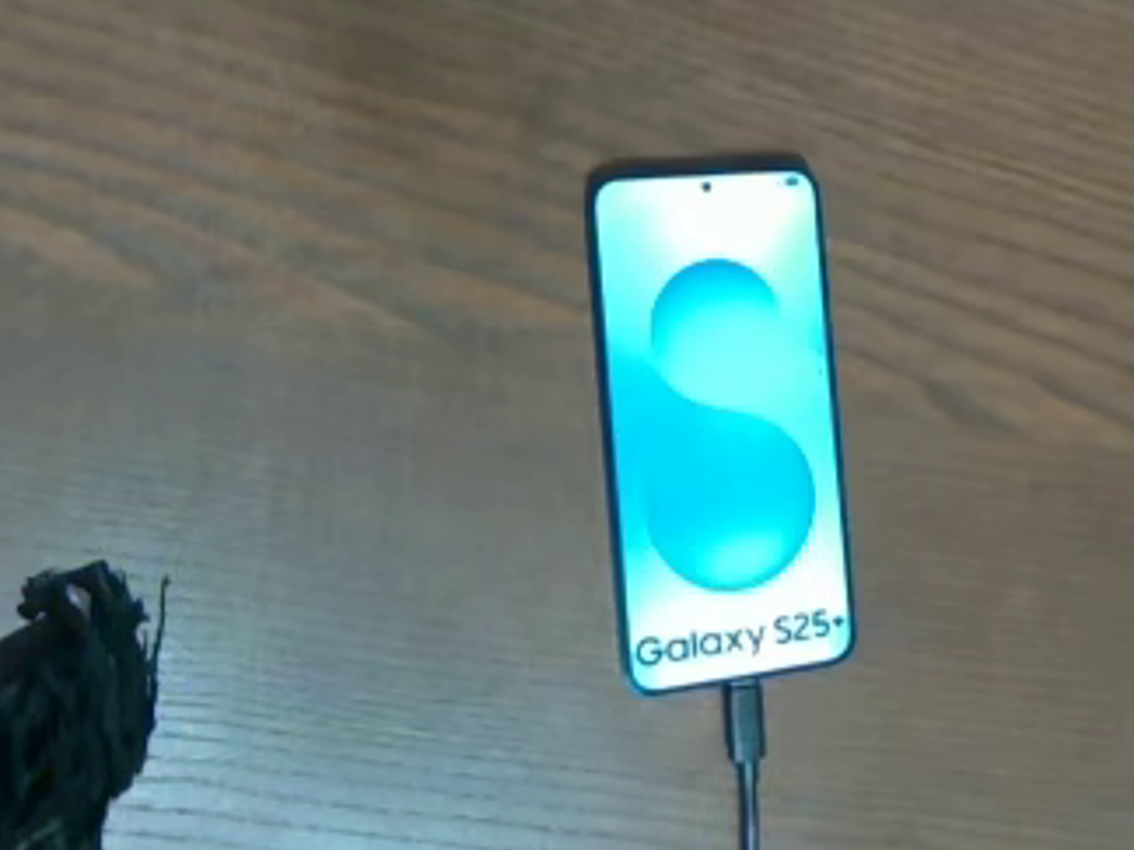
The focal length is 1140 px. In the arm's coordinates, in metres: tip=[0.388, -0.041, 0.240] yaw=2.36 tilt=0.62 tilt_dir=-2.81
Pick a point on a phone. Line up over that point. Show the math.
Phone: at (705, 225)
Spot straight below the gripper: (389, 466)
Gap right in the picture ≈ 0.094 m
Gap up in the picture ≈ 0.075 m
Picture right, in the arm's axes = (cos(yaw), sin(yaw)) = (cos(2.36), sin(2.36)) = (-0.710, 0.704)
Picture up, in the arm's axes = (-sin(yaw), cos(yaw)) = (-0.704, -0.710)
Move = gap right × picture right + gap up × picture up = 0.094 × (-0.710, 0.704) + 0.075 × (-0.704, -0.710) = (-0.120, 0.013) m
Goal = tip + move = (0.388, -0.041) + (-0.120, 0.013) = (0.268, -0.028) m
Distance to move = √((-0.120)² + 0.013²) = 0.121 m
Lined up to begin with (within 0.02 m)? 0.121 ≥ 0.02, so no
